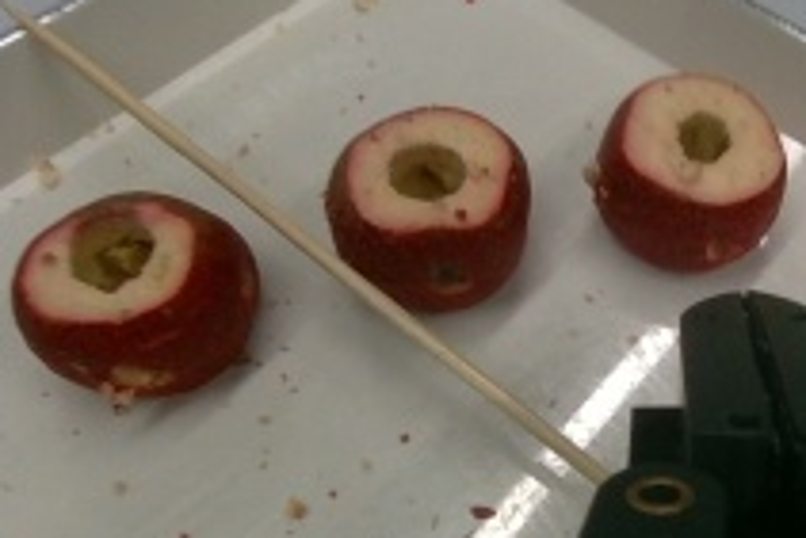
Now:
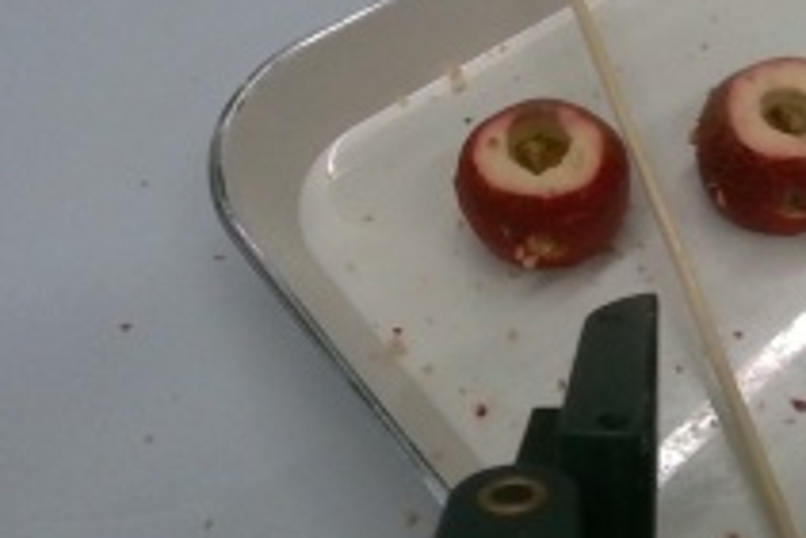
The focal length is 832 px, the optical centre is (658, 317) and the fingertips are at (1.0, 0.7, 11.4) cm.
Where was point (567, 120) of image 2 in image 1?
[150, 218]
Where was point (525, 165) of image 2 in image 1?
[94, 283]
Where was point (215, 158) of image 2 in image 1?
out of view
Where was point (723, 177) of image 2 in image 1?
[356, 259]
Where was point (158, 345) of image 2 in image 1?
out of view
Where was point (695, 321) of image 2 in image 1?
[353, 430]
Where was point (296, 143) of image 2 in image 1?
out of view
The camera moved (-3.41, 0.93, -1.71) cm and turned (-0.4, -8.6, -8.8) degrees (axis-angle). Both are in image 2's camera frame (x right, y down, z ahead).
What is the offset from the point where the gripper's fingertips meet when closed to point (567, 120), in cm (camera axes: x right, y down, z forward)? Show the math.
Same point in image 1: (150, 218)
Lens distortion: small
With the camera's turn undone = (150, 218) rotated by (0.4, 8.6, 8.8) degrees = (327, 158)
Parallax in x = 327 − 567 = -240 px
Pixels from centre = 327 − 658 = -331 px
Depth = (focal length × move right − pixels from centre × move ahead) ÷ parallax = (832 × (-3.41) − (-331) × (-1.71)) ÷ (-240) = (-2837.12 − 566.01) ÷ (-240) = -3403.13 ÷ (-240) = 14.2 cm
Right of the camera = (x − centre x) × depth ÷ focal length = (567 − 658) × 14.2 ÷ 832 = -1.6 cm
Down from the camera = (y − centre y) × depth ÷ focal length = (120 − 317) × 14.2 ÷ 832 = -3.4 cm
Offset = (right, down, depth) − fingertips = (-1.6, -3.4, 14.2) − (1.0, 0.7, 11.4) = (-2.6, -4.1, 2.8) cm
Between the fingers? no
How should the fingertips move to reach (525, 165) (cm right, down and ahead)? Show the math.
Same point in image 1: (94, 283)
Lens distortion: small
With the camera's turn undone = (94, 283) rotated by (0.4, 8.6, 8.8) degrees = (271, 210)
Parallax in x = 271 − 525 = -254 px
Pixels from centre = 271 − 658 = -387 px
Depth = (focal length × move right − pixels from centre × move ahead) ÷ parallax = (832 × (-3.41) − (-387) × (-1.71)) ÷ (-254) = (-2837.12 − 661.77) ÷ (-254) = -3498.89 ÷ (-254) = 13.8 cm
Right of the camera = (x − centre x) × depth ÷ focal length = (525 − 658) × 13.8 ÷ 832 = -2.2 cm
Down from the camera = (y − centre y) × depth ÷ focal length = (165 − 317) × 13.8 ÷ 832 = -2.5 cm
Offset = (right, down, depth) − fingertips = (-2.2, -2.5, 13.8) − (1.0, 0.7, 11.4) = (-3.2, -3.2, 2.4) cm
Between the fingers? no
